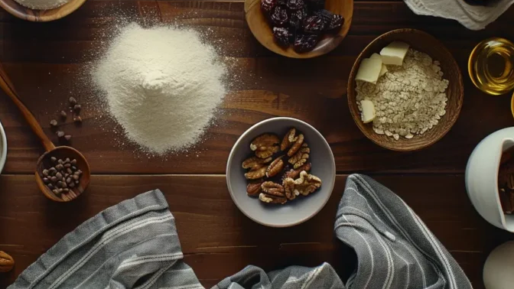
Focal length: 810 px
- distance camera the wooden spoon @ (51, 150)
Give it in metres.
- roughly 0.74 m
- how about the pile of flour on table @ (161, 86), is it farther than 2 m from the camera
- nope
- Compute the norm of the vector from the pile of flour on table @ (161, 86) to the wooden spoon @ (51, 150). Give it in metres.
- roughly 0.12 m
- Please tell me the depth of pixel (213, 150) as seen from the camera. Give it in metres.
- roughly 0.76 m
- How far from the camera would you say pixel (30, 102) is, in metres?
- roughly 0.76 m
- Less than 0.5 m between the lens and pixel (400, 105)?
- nope
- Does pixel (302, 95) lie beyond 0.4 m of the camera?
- yep
